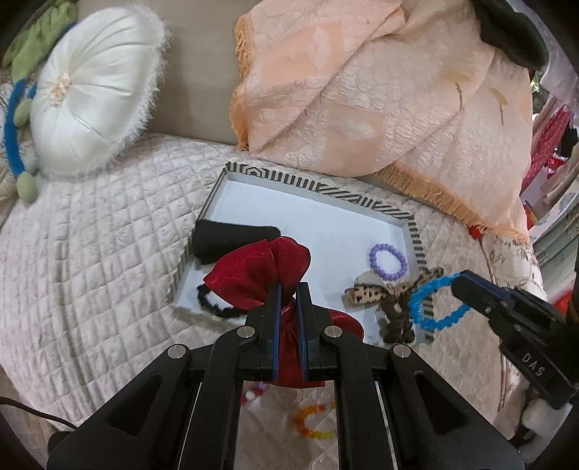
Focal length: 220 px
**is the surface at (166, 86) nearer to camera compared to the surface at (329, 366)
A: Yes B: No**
B: No

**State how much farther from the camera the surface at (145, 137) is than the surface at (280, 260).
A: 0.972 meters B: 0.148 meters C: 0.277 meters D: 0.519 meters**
C: 0.277 meters

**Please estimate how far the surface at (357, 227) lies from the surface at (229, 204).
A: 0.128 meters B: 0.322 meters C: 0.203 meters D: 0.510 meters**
C: 0.203 meters

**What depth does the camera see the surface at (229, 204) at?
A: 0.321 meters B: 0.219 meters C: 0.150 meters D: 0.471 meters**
A: 0.321 meters

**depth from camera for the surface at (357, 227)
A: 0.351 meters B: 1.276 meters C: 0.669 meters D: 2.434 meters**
A: 0.351 meters

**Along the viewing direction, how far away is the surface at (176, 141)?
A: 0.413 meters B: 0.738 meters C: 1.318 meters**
A: 0.413 meters

